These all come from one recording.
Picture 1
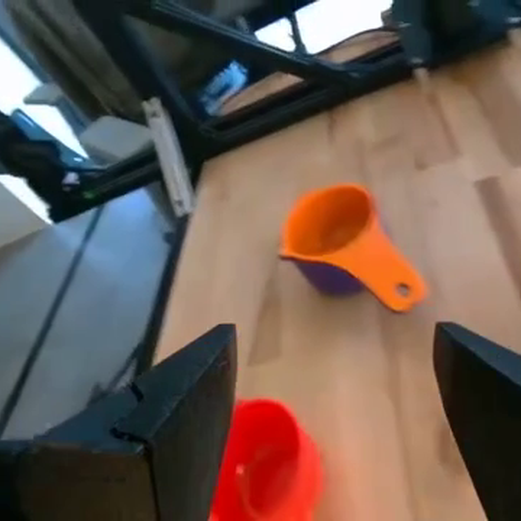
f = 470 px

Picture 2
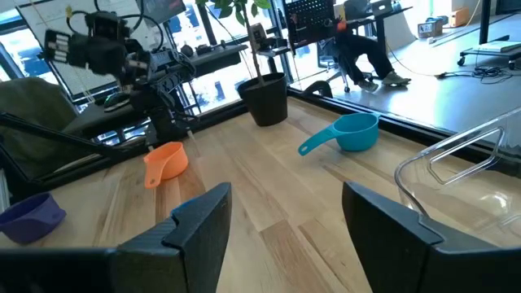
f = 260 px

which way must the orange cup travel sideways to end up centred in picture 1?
Left
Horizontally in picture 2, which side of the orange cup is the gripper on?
Right
